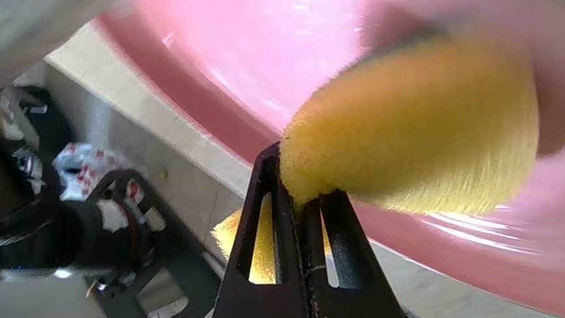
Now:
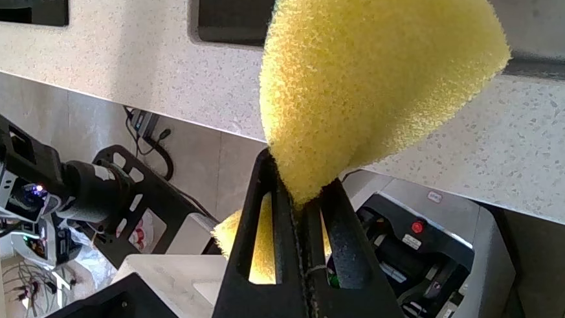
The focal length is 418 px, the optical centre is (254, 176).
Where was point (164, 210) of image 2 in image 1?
[184, 276]
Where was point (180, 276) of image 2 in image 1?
out of view
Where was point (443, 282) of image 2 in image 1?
out of view
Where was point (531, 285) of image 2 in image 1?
out of view
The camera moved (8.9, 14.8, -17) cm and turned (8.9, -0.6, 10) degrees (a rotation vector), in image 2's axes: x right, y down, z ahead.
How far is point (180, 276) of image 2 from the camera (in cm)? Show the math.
Same point in image 1: out of view, so can't triangulate
Depth ≈ 35.9 cm
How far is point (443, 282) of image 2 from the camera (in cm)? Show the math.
Same point in image 1: out of view, so can't triangulate
Depth ≈ 104.9 cm
